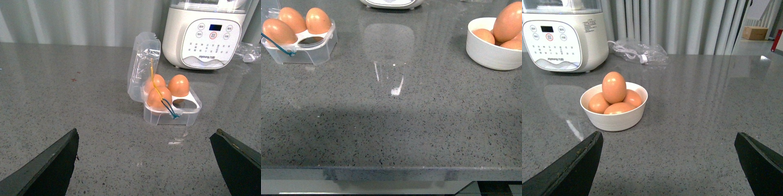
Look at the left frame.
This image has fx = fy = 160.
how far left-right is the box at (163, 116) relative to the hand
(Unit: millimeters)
right 46
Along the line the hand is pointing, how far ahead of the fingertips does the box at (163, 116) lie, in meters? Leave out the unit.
0.143
